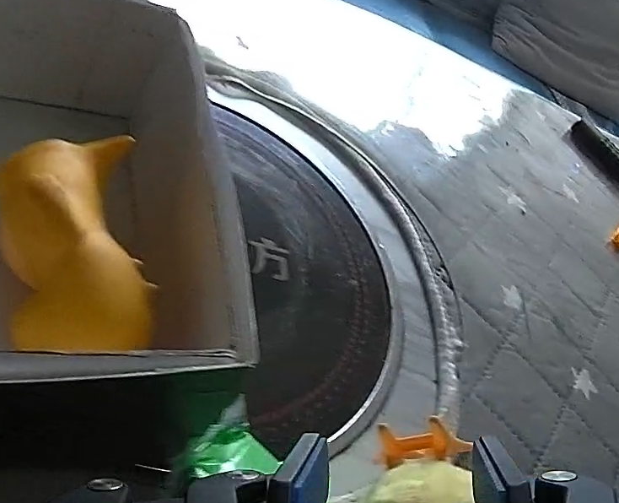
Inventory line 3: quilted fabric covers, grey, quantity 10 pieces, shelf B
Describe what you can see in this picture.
A gripper's view shows an open box holding a yellow-orange figure, a dark round surface beside it, a shiny green item and grey quilted fabric.
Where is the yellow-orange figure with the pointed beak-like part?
Inside the open box
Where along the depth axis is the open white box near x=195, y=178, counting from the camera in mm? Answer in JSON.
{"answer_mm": 223}
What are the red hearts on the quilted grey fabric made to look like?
The shapes on the grey fabric are pale stars, not red hearts.
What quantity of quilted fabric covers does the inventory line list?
The inventory line lists 10 pieces.
